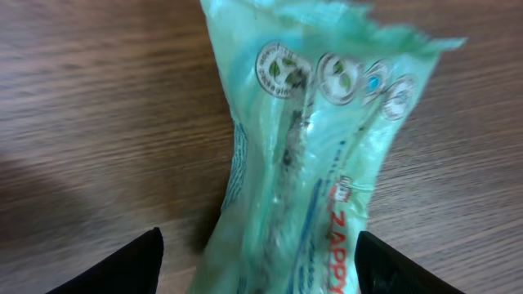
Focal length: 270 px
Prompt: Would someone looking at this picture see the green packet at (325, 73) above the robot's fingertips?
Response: yes

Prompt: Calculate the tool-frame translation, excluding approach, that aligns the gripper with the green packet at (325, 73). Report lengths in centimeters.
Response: right: 2.0 cm; up: 5.8 cm

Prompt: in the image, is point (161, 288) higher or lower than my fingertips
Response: lower

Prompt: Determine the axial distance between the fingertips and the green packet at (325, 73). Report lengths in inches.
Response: 0.4 in

